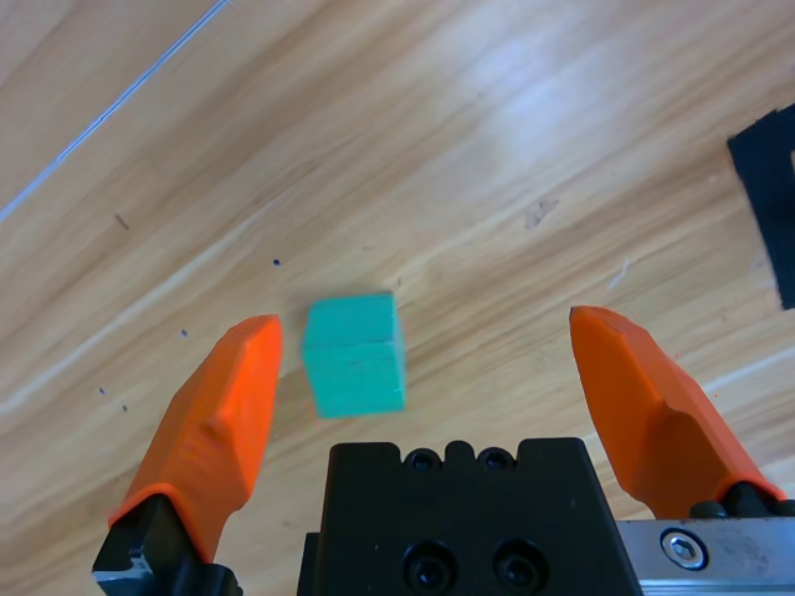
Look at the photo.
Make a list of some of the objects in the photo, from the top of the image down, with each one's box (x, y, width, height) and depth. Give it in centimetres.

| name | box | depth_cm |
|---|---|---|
| black tape | [728, 106, 67, 203] | 20.1 |
| teal cube | [302, 294, 103, 124] | 20.6 |

